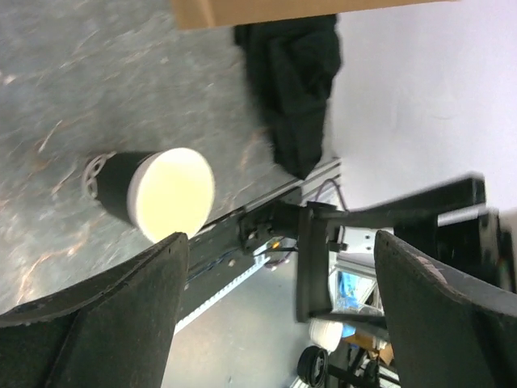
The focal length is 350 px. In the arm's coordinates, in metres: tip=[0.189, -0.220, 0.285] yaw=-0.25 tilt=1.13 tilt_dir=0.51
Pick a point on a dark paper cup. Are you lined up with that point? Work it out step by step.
Dark paper cup: pixel (151, 187)
Where the gripper would land if lowered vertically: (8, 182)
Gap right in the image ≈ 0.063 m
Gap up in the image ≈ -0.005 m
Image right, in the arm's axes = (cos(yaw), sin(yaw)) = (cos(-0.25), sin(-0.25)) = (0.969, -0.247)
Image up, in the arm's axes = (-sin(yaw), cos(yaw)) = (0.247, 0.969)
Move = gap right × image right + gap up × image up = 0.063 × (0.969, -0.247) + (-0.005) × (0.247, 0.969) = (0.060, -0.020) m
Goal = tip + move = (0.189, -0.220) + (0.060, -0.020) = (0.249, -0.240) m
Distance to move = √(0.060² + (-0.020)²) = 0.063 m
Lined up (within 0.02 m)? 0.063 ≥ 0.02, so no
